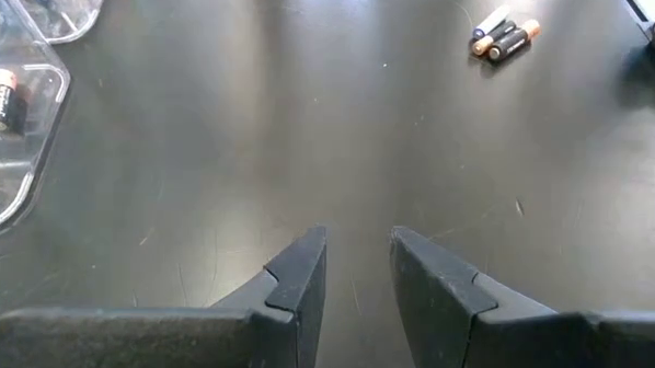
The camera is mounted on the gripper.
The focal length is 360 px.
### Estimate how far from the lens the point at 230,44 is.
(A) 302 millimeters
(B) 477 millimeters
(A) 302 millimeters

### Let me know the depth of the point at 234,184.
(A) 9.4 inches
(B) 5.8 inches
(A) 9.4 inches

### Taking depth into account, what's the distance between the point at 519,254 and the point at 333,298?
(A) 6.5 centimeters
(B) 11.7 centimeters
(B) 11.7 centimeters

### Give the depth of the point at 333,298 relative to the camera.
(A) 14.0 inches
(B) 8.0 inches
(B) 8.0 inches

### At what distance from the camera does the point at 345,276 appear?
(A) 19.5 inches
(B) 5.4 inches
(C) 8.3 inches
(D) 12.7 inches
(C) 8.3 inches

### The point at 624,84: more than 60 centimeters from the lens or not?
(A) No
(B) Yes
(A) No

